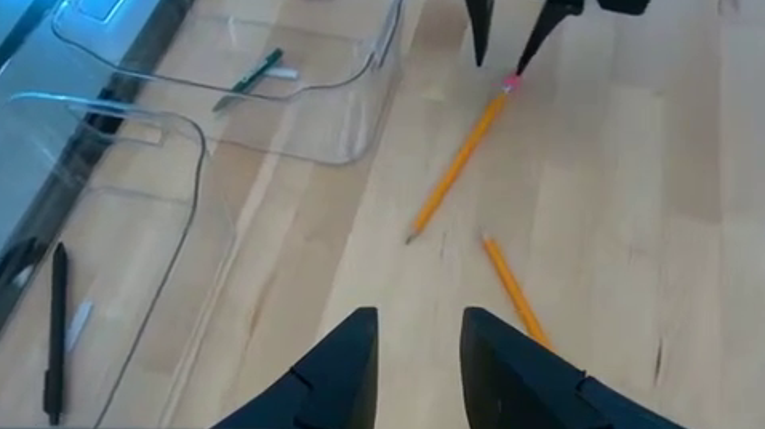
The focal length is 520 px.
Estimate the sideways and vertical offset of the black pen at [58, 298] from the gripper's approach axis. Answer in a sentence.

Move 10.0 inches to the left and 4.7 inches down.

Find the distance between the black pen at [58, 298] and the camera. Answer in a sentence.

The depth is 15.7 inches.

